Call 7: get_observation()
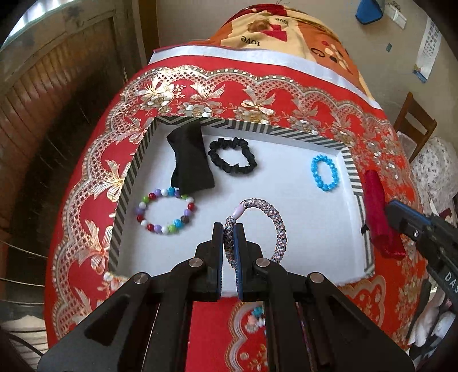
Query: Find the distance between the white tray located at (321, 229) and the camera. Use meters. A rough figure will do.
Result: 0.22 m, roughly.
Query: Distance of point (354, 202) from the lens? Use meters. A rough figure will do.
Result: Somewhere near 0.23 m.
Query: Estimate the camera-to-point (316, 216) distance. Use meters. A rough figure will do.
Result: Close to 0.23 m.
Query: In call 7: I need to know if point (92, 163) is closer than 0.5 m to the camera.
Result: Yep.
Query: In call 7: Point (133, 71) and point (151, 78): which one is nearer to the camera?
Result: Point (151, 78) is in front.
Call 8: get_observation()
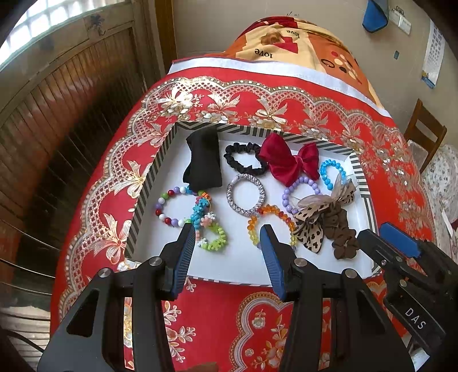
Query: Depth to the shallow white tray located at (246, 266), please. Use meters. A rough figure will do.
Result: It's about 0.20 m away.
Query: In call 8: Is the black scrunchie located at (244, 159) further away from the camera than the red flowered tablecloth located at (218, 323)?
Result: Yep.
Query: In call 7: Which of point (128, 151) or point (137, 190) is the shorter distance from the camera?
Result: Point (137, 190) is the nearer one.
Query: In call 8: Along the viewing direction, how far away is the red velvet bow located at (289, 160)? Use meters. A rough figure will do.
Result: Close to 0.25 m.
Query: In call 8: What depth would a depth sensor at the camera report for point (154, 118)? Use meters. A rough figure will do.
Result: Approximately 0.34 m.
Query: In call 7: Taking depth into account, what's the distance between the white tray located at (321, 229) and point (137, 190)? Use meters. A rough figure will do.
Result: Straight line: 0.25 m.
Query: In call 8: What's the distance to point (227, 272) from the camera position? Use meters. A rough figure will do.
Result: Approximately 0.19 m.
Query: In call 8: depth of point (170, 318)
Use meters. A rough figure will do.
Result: I'd say 0.16 m.
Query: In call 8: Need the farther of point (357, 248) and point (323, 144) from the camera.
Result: Point (323, 144) lies farther out.
